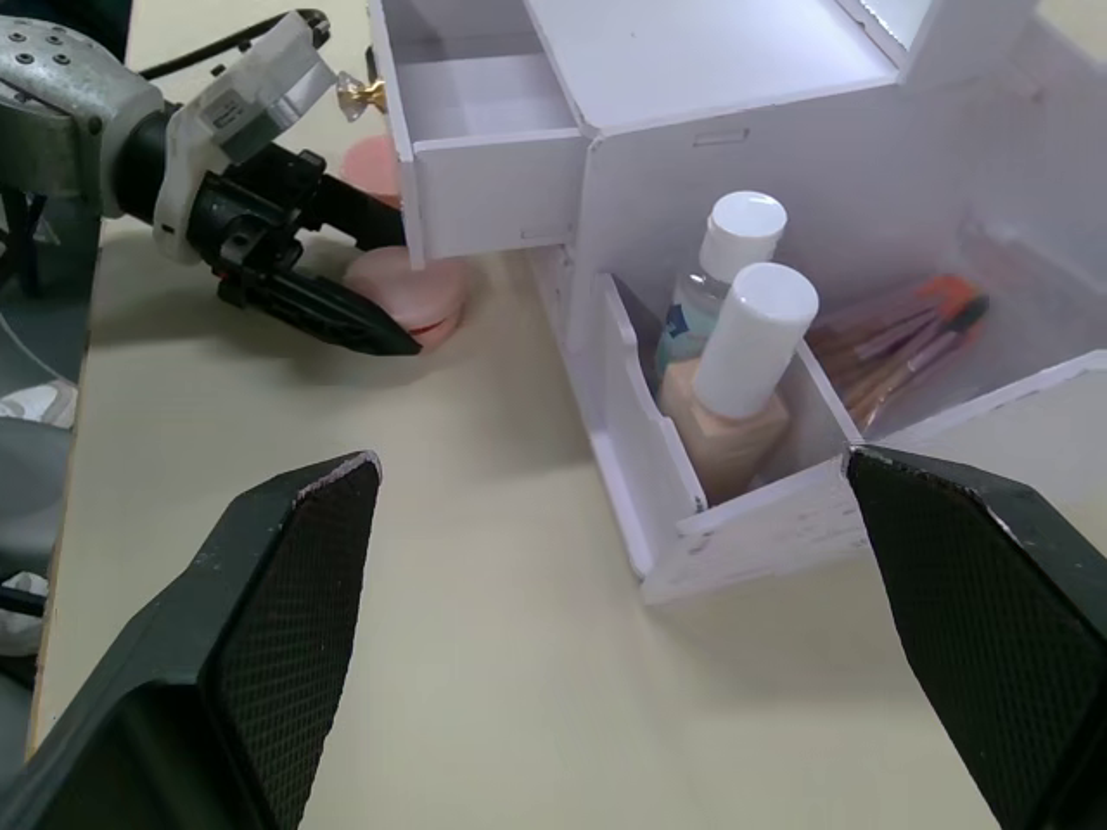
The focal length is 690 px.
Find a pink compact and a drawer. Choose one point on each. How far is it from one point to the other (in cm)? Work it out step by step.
Pink compact: pixel (424, 301), depth ≈ 31.0 cm
Drawer: pixel (490, 142), depth ≈ 22.2 cm
Gap in the image plane ≈ 5.4 cm
Depth gap = 31.0 - 22.2 = 8.8 cm
Distance = sqrt(gap in the image plane^2 + depth gap^2) = sqrt(5.4^2 + 8.8^2) = 10.3 cm
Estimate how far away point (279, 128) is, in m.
0.276
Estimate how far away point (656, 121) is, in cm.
22.1
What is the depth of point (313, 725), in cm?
7.5
